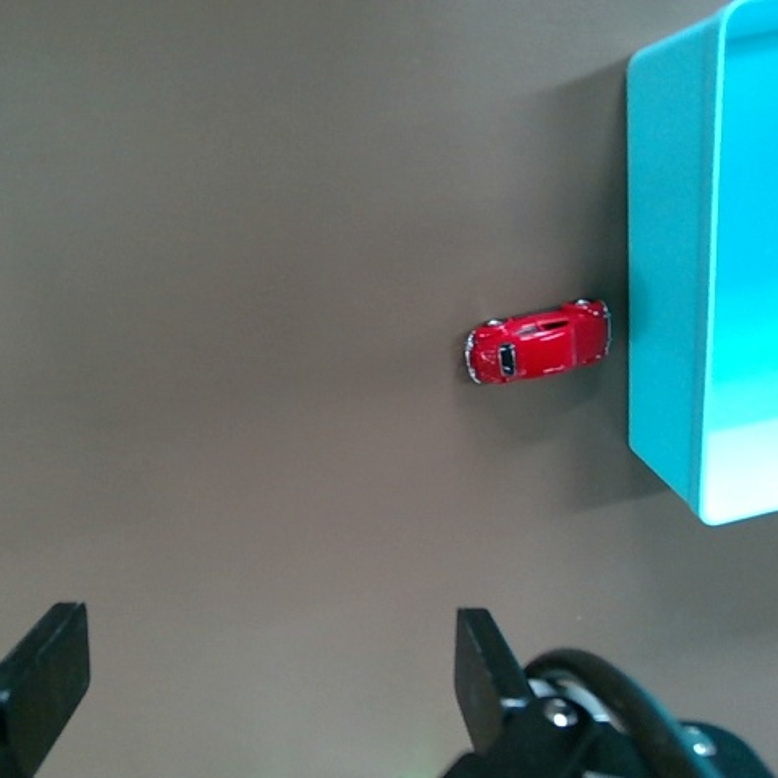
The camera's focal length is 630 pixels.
Euclidean distance to the red beetle toy from fingertips (cm) ... 35
